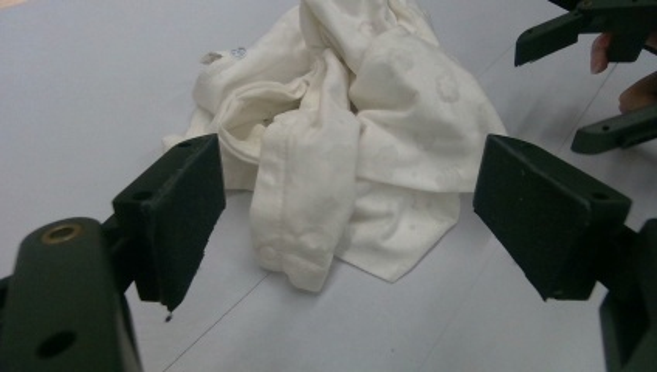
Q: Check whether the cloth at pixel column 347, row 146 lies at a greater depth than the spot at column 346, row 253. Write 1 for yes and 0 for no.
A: 0
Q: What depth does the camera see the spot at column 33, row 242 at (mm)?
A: 65 mm
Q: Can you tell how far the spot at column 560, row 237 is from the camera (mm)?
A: 74 mm
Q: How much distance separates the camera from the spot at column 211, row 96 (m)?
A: 0.221 m
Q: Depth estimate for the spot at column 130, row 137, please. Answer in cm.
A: 21.9 cm
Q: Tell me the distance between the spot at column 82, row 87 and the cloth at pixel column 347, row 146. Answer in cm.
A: 19.8 cm
